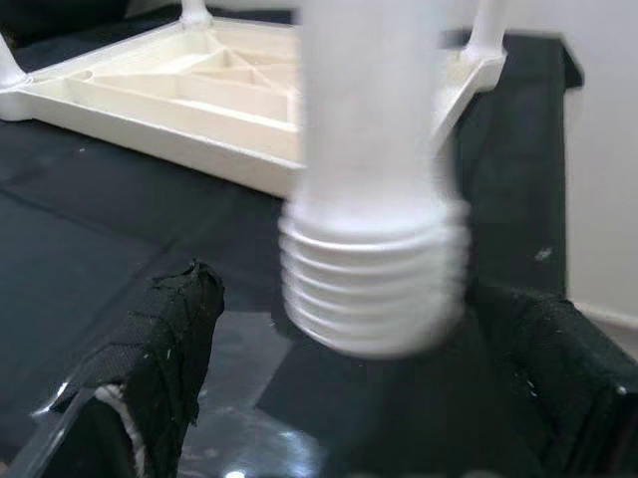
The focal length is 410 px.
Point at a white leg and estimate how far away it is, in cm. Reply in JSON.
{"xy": [195, 17], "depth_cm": 65.4}
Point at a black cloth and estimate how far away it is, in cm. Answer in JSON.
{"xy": [101, 214], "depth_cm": 35.1}
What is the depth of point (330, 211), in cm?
10.5
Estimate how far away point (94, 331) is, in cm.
26.1
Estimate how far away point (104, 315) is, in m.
0.27
